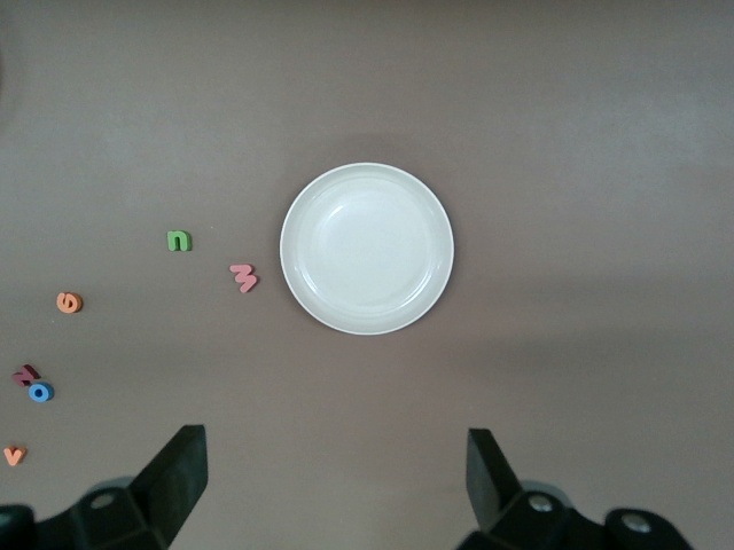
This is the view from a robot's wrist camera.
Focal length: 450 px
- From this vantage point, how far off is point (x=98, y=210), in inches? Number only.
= 20.9
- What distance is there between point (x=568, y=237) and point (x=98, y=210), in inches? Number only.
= 22.2
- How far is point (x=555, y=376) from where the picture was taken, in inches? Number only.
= 21.8
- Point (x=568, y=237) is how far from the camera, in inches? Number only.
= 20.6
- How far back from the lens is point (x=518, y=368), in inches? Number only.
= 21.7
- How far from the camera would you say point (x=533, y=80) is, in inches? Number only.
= 19.5
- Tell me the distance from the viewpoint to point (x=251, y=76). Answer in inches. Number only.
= 19.7
